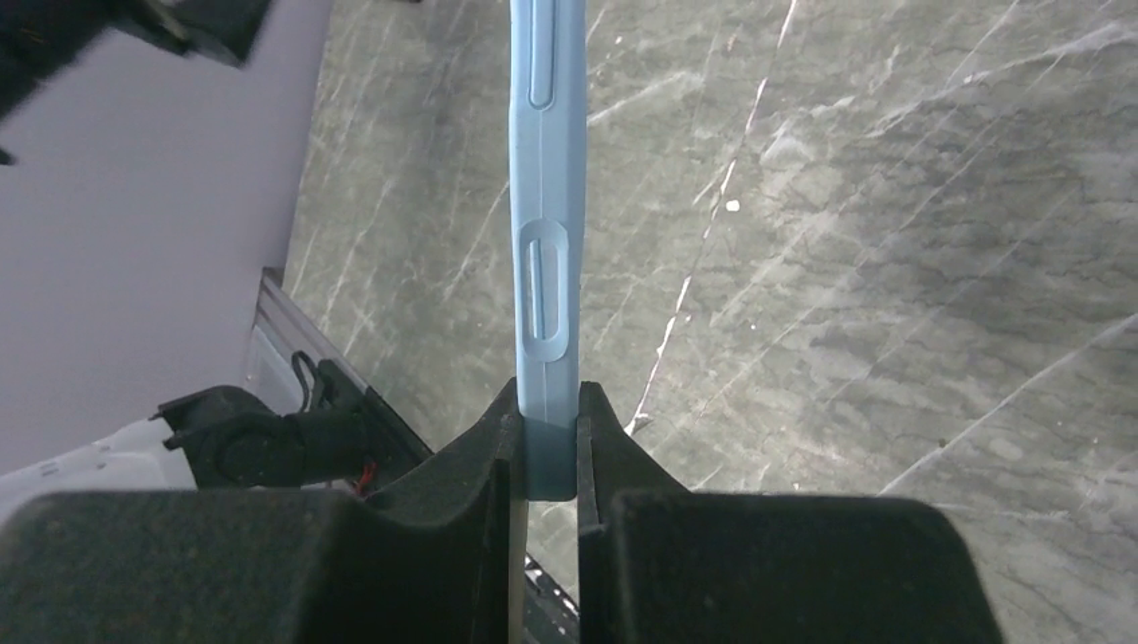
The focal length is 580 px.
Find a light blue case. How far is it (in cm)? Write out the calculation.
Position in the image: (542, 318)
Opposite edges: (513, 250), (581, 250)
Span in pixels = 581 − 513 = 68 px
Actual span ≈ 1.2 cm
Distance = focal length × actual span ÷ span in pixels = 580 × 1.2 ÷ 68 = 10.2 cm
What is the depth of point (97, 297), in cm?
58.8
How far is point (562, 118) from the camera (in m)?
0.096
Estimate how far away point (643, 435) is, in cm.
32.4
